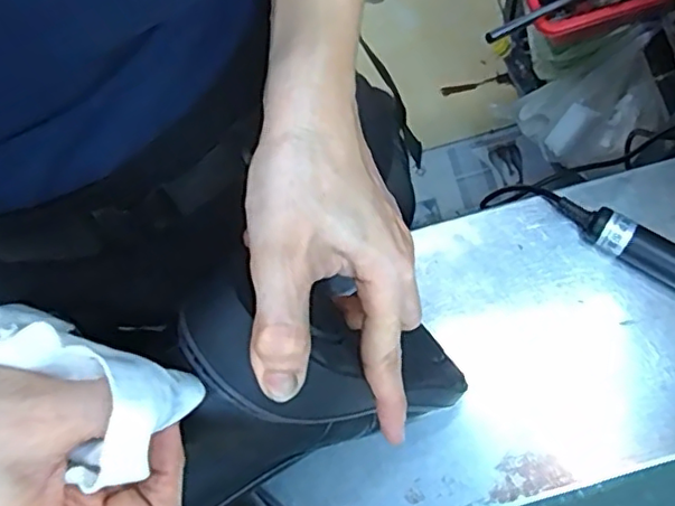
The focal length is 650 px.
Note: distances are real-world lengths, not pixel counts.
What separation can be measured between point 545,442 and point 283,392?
12.05 inches

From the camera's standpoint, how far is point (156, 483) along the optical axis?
10.21 inches

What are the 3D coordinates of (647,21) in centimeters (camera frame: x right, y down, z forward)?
(39.9, -29.7, 78.7)

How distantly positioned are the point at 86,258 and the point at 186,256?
0.153 ft

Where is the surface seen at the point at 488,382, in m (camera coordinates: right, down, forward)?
(0.122, 0.103, 0.503)

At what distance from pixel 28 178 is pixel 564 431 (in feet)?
1.296

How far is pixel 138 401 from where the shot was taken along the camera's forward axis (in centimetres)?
23.2

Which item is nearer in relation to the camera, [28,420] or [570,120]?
[28,420]

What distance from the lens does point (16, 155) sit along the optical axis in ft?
0.939

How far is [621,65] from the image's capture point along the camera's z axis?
33.93 inches

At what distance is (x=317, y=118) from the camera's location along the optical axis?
0.252m

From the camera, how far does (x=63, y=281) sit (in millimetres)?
355

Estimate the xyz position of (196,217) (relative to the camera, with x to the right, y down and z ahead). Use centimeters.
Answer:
(-7.1, -1.8, 35.7)

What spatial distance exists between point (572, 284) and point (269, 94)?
0.343 m

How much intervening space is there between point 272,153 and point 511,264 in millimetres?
320

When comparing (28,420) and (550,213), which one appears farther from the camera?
(550,213)

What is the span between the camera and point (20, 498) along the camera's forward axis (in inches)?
9.33

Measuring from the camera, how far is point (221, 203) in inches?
14.19

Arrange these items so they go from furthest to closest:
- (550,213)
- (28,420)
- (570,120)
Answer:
1. (570,120)
2. (550,213)
3. (28,420)

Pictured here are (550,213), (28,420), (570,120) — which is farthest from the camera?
(570,120)

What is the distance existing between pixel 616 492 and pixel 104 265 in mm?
413

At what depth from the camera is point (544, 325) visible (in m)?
0.507
